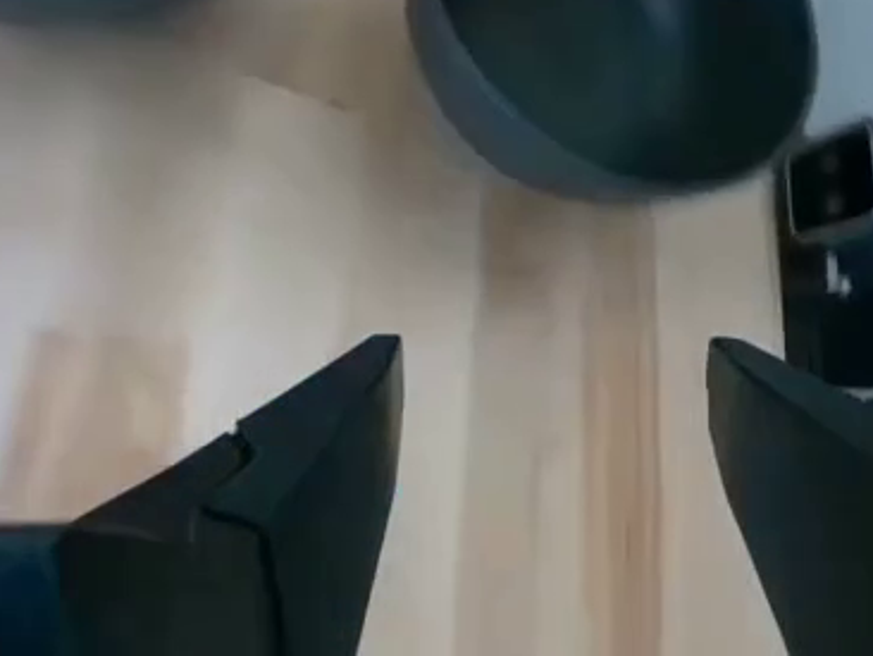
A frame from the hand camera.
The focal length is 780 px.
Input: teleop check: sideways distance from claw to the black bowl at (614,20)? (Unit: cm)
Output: Right by 3.9 cm
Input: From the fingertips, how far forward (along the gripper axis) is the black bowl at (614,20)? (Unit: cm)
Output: Roughly 21.3 cm
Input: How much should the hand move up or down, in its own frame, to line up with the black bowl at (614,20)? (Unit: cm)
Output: Up by 3.1 cm
